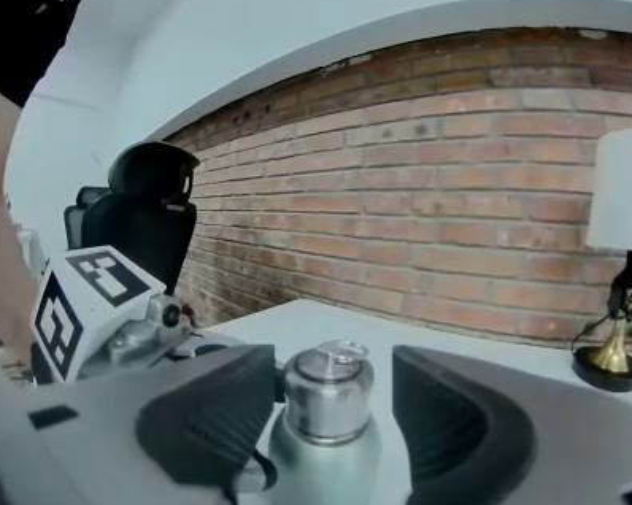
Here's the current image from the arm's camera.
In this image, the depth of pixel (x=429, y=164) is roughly 49 cm.
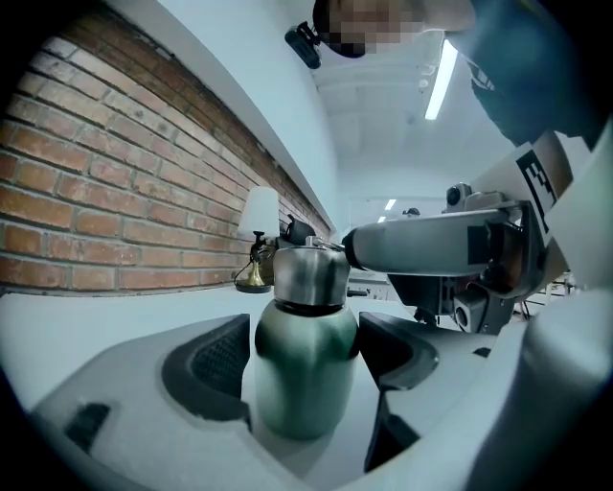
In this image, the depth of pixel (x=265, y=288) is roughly 50 cm.
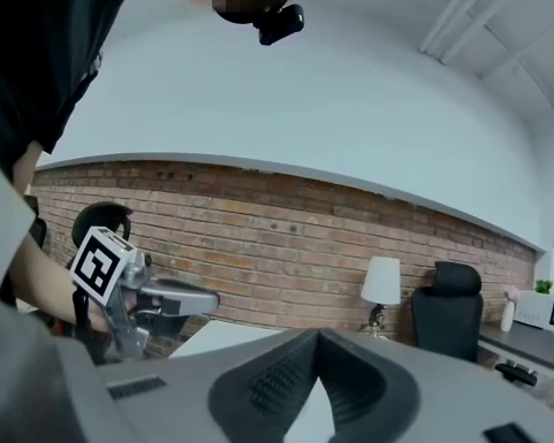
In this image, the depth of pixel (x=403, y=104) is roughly 70 cm.
